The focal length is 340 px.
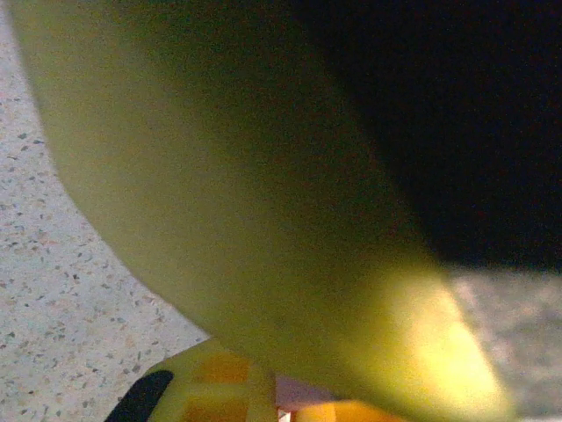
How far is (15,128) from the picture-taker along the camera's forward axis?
7.43 inches

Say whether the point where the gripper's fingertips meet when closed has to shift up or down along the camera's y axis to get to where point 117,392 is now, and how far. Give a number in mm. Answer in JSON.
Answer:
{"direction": "down", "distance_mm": 37}

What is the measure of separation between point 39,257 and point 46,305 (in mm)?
24

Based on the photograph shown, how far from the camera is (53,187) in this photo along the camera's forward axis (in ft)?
0.57

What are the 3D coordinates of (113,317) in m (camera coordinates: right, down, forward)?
(-0.072, 0.046, 0.147)

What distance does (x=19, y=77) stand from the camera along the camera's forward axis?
0.21 m

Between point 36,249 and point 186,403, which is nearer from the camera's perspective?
point 186,403

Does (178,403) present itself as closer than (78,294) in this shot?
Yes

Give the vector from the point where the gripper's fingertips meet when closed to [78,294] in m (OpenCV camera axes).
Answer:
(-0.091, 0.003, 0.057)

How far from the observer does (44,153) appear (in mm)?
183

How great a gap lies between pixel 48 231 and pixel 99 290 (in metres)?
0.04

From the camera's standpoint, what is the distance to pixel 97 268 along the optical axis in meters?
0.16

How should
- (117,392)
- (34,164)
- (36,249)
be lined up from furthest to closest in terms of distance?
(34,164), (36,249), (117,392)

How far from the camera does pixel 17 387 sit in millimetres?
130

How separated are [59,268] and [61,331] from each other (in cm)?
2.9

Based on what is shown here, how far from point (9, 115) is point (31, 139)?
0.02 meters

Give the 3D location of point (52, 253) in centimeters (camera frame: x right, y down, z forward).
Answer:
(-10.6, 2.0, 15.7)

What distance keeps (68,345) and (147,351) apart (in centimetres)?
3.1

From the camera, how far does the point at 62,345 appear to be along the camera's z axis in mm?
139

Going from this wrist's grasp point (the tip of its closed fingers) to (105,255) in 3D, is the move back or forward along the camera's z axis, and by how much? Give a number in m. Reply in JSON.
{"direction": "forward", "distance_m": 0.067}

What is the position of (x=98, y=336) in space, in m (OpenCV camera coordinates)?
(-0.077, 0.053, 0.142)

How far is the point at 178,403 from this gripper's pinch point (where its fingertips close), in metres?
0.04

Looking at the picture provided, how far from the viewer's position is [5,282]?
14.8 cm

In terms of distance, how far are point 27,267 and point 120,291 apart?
0.04 meters

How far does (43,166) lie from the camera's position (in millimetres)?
179

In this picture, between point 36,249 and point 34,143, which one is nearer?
point 36,249

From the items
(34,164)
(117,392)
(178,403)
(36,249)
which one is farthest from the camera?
(34,164)
